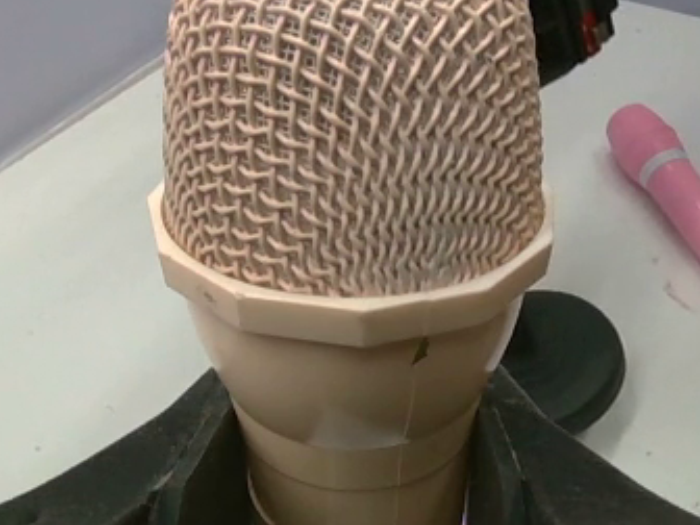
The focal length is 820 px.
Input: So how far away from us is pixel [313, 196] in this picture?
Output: That's 83 mm.
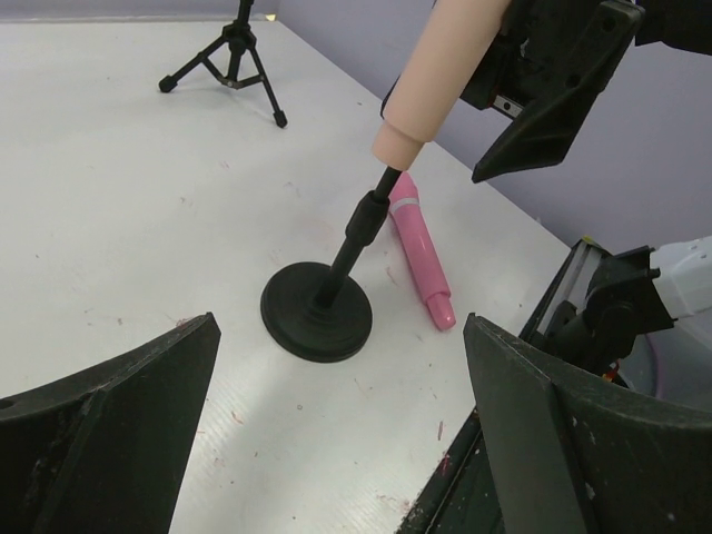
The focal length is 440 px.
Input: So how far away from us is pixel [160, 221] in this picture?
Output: That's 423 mm.
